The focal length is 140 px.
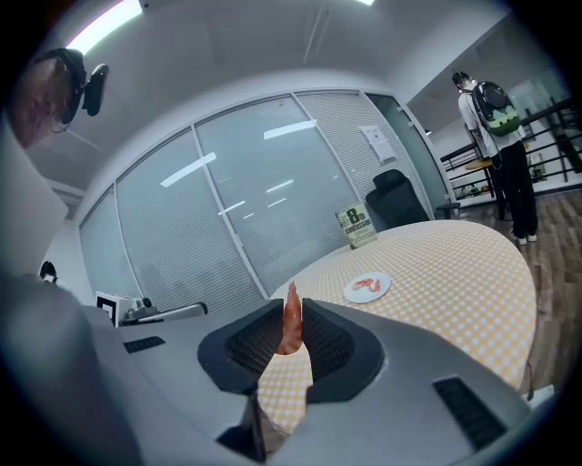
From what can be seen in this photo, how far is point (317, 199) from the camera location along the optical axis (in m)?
1.109

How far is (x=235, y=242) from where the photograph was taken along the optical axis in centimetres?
99.3

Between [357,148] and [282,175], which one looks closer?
[282,175]

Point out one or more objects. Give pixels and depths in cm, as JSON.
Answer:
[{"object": "held shrimp", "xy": [291, 319], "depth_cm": 10.1}]

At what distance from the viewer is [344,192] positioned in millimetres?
1150

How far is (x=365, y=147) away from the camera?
1.220 m

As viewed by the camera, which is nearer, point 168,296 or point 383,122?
point 168,296

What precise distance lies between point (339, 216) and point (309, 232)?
0.333 meters

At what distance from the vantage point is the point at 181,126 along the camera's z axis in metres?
0.945

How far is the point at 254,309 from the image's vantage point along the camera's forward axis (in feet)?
0.271

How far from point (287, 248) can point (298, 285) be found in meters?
0.385

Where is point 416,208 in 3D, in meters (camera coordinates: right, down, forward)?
(1.141, -0.217, 0.996)

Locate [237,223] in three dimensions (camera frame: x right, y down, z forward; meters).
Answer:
(-0.408, -0.070, 1.008)

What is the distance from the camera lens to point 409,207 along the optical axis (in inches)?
39.88

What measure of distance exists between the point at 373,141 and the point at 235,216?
5.337 ft

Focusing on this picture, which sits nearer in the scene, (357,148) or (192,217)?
(192,217)

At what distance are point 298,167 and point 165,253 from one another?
1.335m

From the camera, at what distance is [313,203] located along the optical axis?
1.101m
